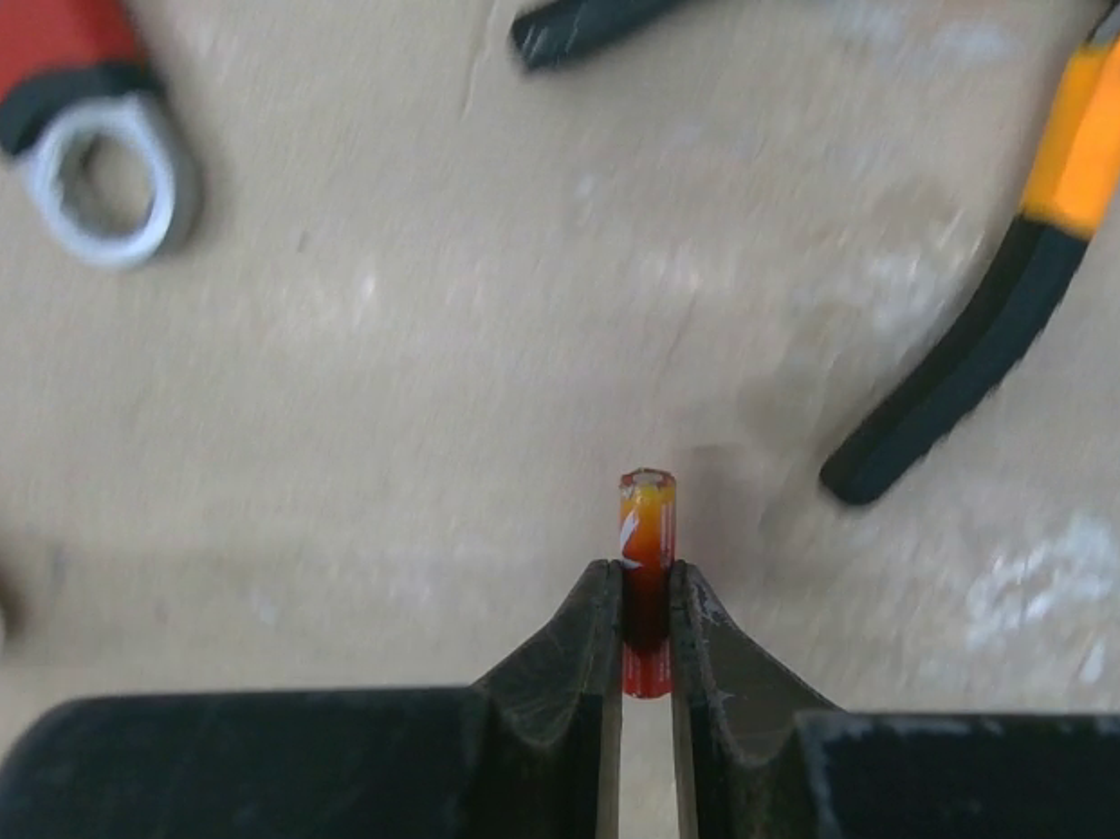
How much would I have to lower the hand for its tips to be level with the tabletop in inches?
0.6 inches
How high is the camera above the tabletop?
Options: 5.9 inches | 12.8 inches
5.9 inches
